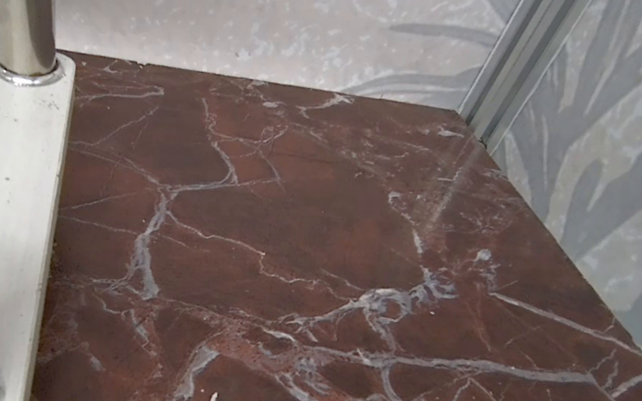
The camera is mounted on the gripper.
distance camera pixel 261,138
[centimeters] 37
what's the real distance pixel 430,345 to pixel 223,334
[centimeters] 11
distance camera pixel 548,105
[centimeters] 50
Please report the distance between the lens and pixel 430,345. [centimeters] 27
Which sits in front relative to the camera, pixel 329,225 or pixel 186,340? pixel 186,340
Camera distance of pixel 223,334, in centimeters? 23
